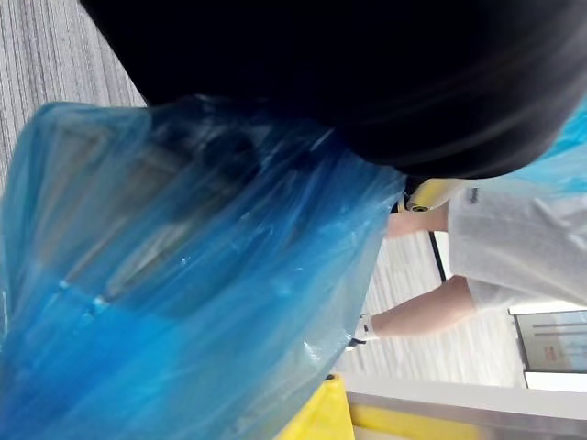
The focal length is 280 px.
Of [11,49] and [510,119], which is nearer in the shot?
[510,119]

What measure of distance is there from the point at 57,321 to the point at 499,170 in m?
0.115

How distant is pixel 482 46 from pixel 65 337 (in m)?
0.105

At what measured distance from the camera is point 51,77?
1.934ft

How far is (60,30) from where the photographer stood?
24.20 inches

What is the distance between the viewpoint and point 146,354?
0.238 feet

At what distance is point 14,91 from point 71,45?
0.575ft

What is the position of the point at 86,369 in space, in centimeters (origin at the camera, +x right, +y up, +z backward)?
(-5.3, -3.5, -6.8)

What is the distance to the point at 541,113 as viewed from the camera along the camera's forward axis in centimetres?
5.3

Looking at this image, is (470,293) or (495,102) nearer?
(495,102)

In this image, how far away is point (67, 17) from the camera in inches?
24.71

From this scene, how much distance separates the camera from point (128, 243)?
0.235ft

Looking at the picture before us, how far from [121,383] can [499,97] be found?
0.104 m

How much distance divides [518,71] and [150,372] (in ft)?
0.337

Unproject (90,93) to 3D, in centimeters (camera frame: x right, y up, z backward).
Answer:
(-48.6, 31.5, -63.6)

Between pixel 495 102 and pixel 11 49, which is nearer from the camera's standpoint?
pixel 495 102

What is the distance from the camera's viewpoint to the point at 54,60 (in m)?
0.597

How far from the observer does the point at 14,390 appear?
2.50 inches

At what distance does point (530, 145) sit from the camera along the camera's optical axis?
0.061 m

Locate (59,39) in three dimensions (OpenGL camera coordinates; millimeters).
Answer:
(-543, 426, -610)
